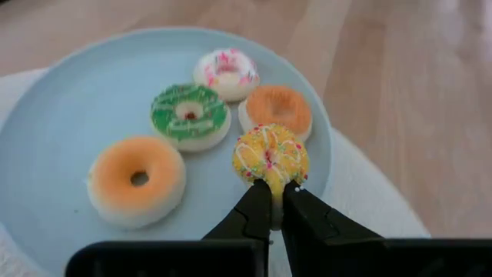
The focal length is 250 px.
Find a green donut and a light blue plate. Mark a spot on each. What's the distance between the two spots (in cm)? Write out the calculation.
Green donut: at (188, 110), depth ≈ 16.0 cm
Light blue plate: at (81, 110), depth ≈ 16.3 cm
Gap across the image ≈ 7.2 cm
Depth gap = 16.3 − 16.0 = 0.3 cm
Total distance = √(gap across the image² + depth gap²) = √(7.2² + 0.3²) = 7.2 cm
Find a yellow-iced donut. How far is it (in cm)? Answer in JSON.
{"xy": [270, 158], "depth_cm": 10.8}
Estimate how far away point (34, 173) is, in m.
0.129
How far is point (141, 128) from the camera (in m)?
0.164
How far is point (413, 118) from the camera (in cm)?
20.7
